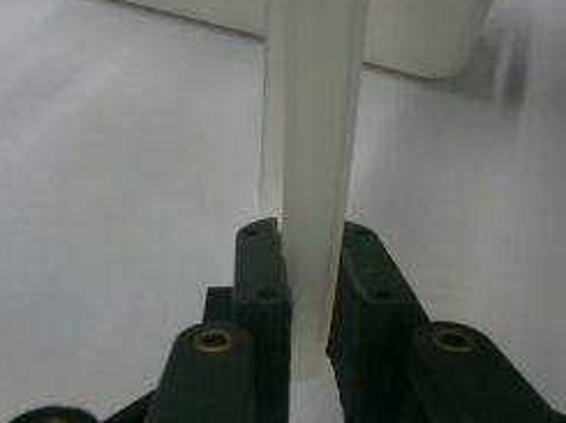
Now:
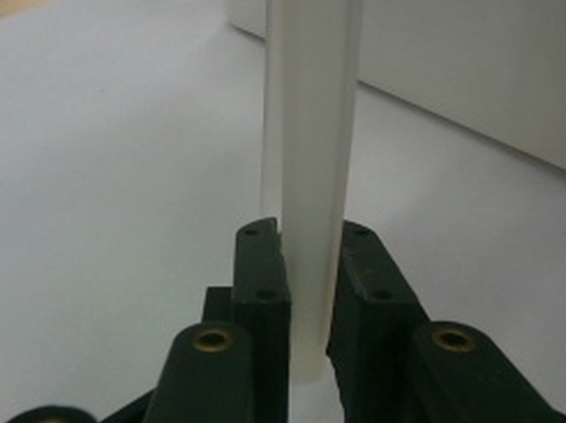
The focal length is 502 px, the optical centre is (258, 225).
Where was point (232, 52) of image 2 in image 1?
[85, 14]
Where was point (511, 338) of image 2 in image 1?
[390, 216]
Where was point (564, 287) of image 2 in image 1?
[426, 167]
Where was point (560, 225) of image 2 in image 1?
[414, 118]
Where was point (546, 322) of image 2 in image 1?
[415, 197]
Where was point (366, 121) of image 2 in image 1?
[230, 59]
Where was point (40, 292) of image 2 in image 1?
out of view
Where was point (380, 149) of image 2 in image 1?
[248, 81]
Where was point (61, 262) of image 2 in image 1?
out of view
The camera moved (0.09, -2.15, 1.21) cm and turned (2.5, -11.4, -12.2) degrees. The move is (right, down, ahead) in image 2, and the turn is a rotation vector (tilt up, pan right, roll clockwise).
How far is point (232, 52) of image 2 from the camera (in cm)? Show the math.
Match in image 1: (85, 14)
Lens distortion: small
Corrected for the turn = (85, 14) rotated by (-2.5, 11.4, 12.2) degrees = (235, 27)
Disparity in y = 27 - 52 = -25 px
Pixels from centre = 27 - 225 = -198 px
Depth = (focal length · move down - pixels from centre · move ahead) / disparity = (502 · (-2.15) - (-198) · 1.21) / (-25) = (-1079.3 - (-239.58)) / (-25) = -839.72 / (-25) = 33.6 cm
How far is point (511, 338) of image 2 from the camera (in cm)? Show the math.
Match in image 1: (390, 216)
Lens distortion: small
Corrected for the turn = (390, 216) rotated by (-2.5, 11.4, 12.2) degrees = (500, 279)
Disparity in y = 279 - 338 = -59 px
Pixels from centre = 279 - 225 = 54 px
Depth = (focal length · move down - pixels from centre · move ahead) / disparity = (502 · (-2.15) - 54 · 1.21) / (-59) = (-1079.3 - 65.34) / (-59) = -1144.64 / (-59) = 19.4 cm
